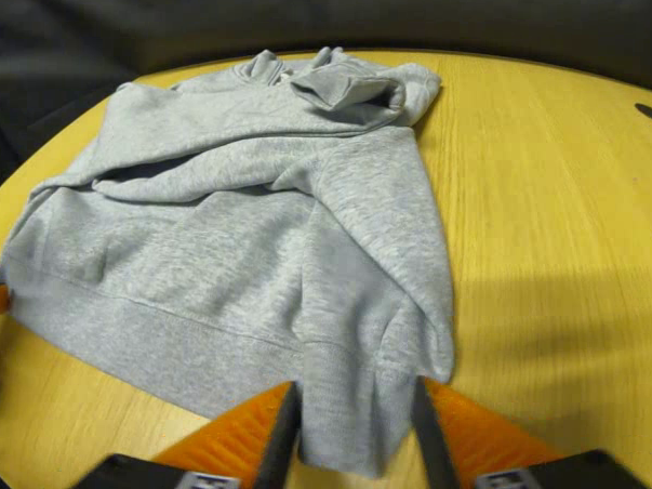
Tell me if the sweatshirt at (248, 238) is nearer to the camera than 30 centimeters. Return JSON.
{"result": true}
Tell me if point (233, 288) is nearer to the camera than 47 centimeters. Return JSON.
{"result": true}
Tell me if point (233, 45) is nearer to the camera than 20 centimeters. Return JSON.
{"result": false}
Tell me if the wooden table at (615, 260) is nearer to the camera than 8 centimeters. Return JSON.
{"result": false}
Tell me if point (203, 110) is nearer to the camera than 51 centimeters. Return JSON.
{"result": true}
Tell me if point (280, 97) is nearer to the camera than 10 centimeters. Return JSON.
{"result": false}
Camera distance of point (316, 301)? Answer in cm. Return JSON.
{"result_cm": 17.2}
